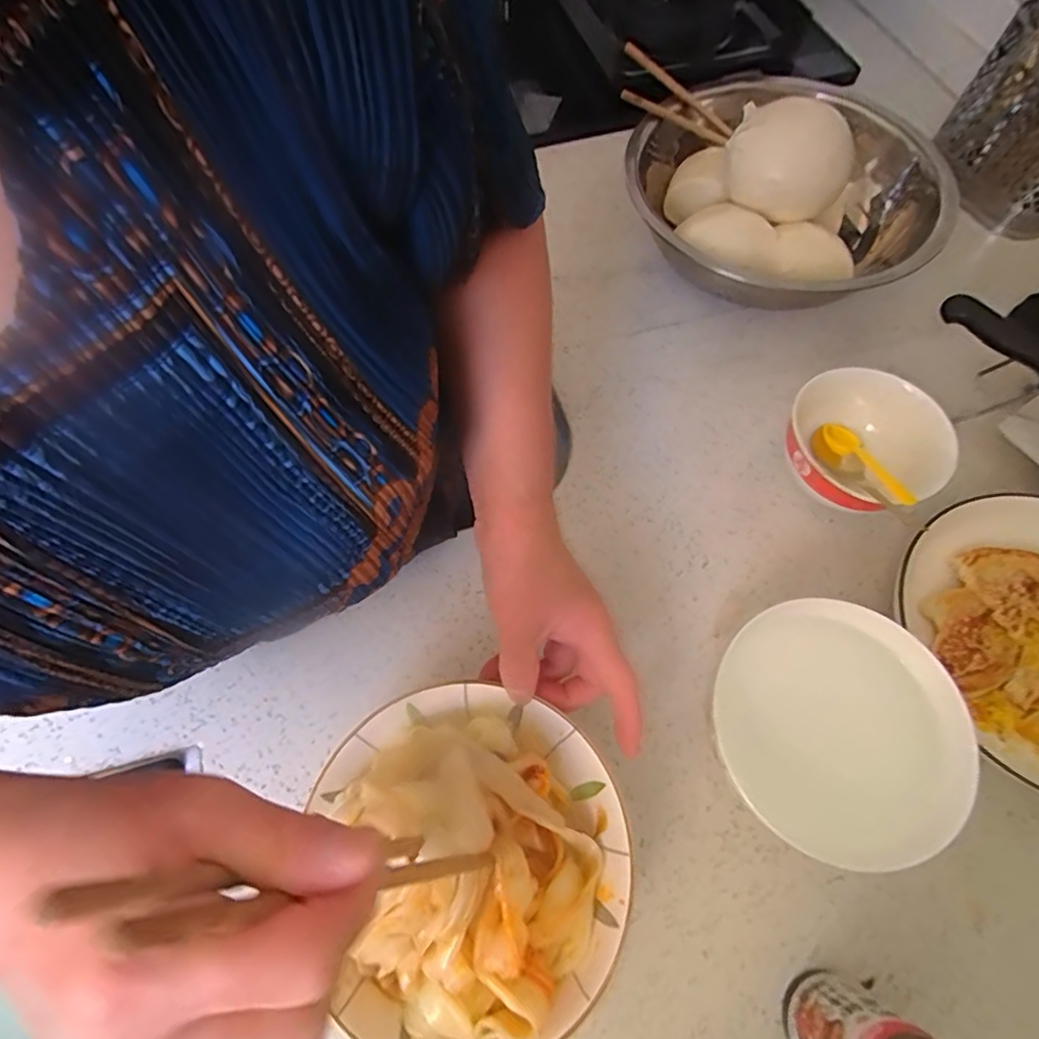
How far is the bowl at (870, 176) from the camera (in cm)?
50.3
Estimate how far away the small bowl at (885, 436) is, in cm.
43.0
